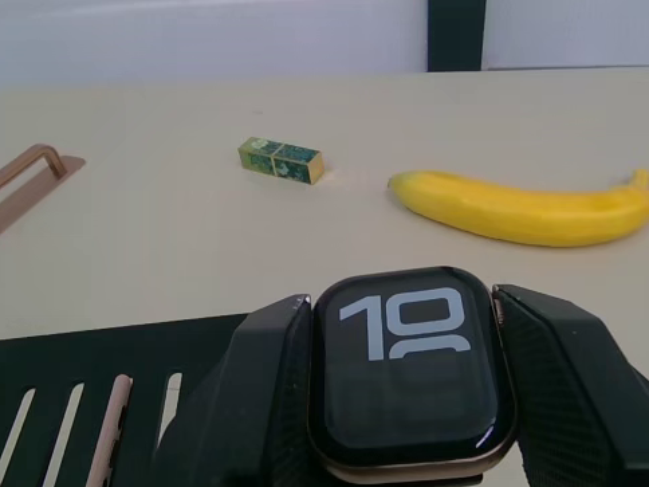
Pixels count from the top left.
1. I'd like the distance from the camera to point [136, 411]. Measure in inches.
4.0 inches
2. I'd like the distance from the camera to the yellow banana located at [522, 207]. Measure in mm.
334 millimetres
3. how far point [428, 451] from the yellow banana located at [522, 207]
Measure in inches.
11.2 inches
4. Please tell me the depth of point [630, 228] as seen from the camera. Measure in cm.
33.4 centimetres
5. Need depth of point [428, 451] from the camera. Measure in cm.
7.9 centimetres
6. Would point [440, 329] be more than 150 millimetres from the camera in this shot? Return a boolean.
False
